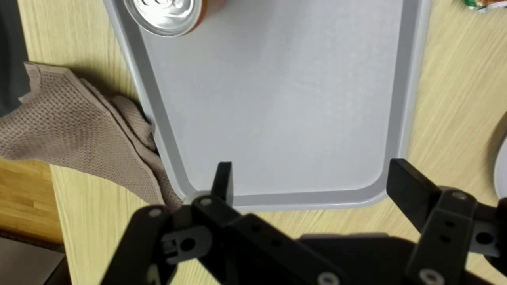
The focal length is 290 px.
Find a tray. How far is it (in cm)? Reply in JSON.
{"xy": [277, 92], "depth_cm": 33.3}
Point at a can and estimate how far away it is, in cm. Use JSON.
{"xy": [169, 18], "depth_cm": 19.9}
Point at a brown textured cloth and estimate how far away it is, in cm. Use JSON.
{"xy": [81, 131], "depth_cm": 34.1}
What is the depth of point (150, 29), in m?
0.206
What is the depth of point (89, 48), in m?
0.326
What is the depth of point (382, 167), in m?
0.375
